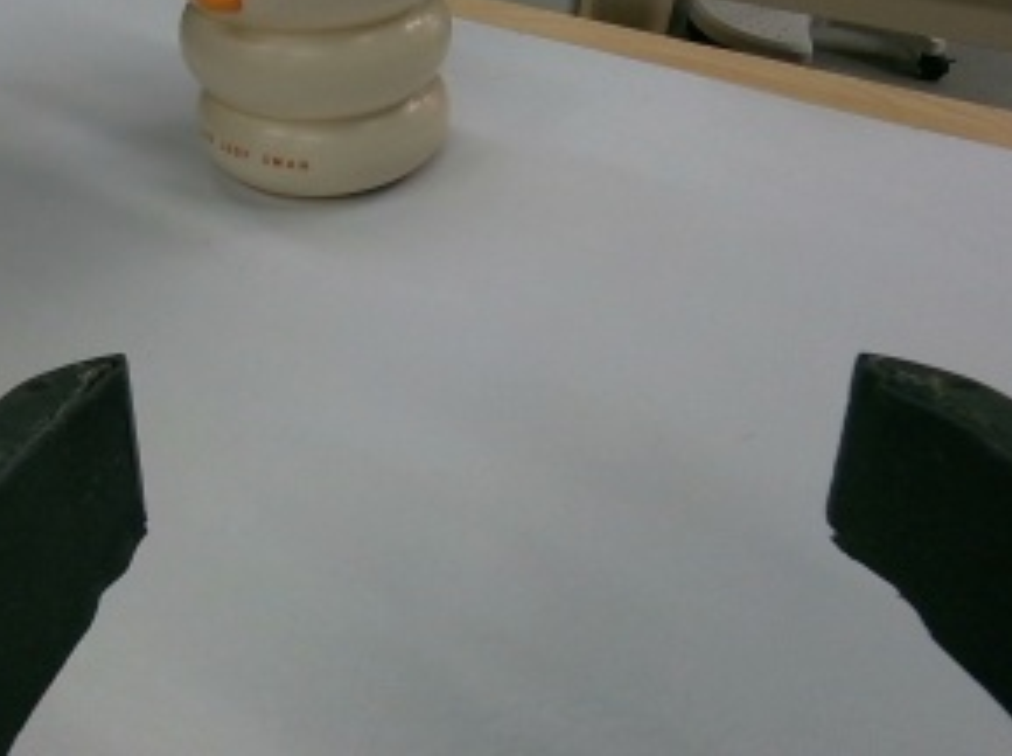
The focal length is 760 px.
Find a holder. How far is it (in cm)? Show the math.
Position in the image: (316, 85)
Edge pixels: (183, 57), (442, 57)
Size in the image = 442 − 183 = 259 px
True size ≈ 9.4 cm
Distance from the camera = focal length × true size / size in the image = 760 × 9.4 / 259 = 27.6 cm
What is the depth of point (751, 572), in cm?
18.1
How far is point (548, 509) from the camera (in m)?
0.194
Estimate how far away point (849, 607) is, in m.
0.175
